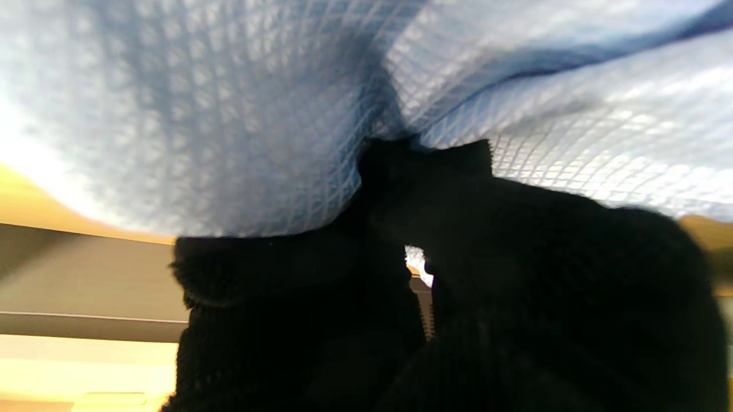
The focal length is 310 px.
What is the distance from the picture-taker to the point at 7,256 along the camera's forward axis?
406 mm

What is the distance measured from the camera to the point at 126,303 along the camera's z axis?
442mm

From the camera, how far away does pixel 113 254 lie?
452 millimetres

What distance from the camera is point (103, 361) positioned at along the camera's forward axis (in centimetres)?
40.5

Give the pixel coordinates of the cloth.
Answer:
(228,114)

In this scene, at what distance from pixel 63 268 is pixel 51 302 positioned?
47 millimetres

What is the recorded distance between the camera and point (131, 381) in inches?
15.93

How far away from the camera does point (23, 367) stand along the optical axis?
1.257 ft

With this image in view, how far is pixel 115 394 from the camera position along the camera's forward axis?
393 millimetres

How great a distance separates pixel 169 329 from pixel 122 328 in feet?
0.196

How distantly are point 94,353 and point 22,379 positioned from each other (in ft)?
0.254

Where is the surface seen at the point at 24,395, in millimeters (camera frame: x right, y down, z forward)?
(-420, 234, 371)

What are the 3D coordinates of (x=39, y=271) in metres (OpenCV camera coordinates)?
(-0.452, 0.092, 0.420)

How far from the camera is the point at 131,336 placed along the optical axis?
433 millimetres

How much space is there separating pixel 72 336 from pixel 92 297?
0.053 meters
